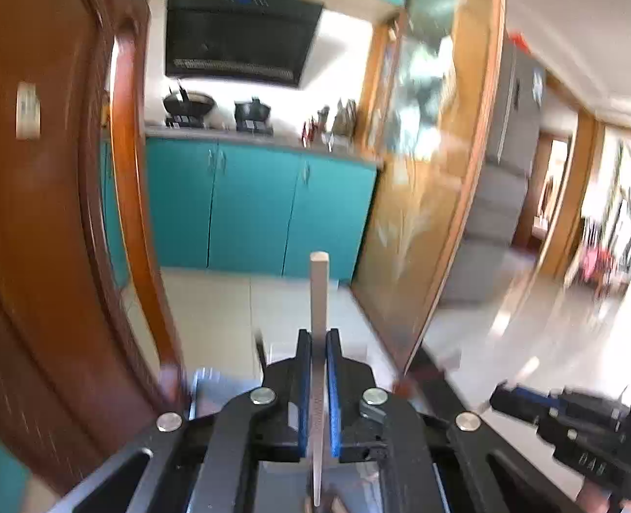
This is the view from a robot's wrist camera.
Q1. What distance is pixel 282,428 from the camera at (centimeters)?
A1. 7.2

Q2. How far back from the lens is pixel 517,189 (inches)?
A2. 65.8

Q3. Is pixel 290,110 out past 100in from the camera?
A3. nope

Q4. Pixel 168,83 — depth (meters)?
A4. 1.606

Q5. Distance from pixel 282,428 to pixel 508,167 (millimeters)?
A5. 2074

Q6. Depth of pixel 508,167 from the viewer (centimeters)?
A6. 159.5

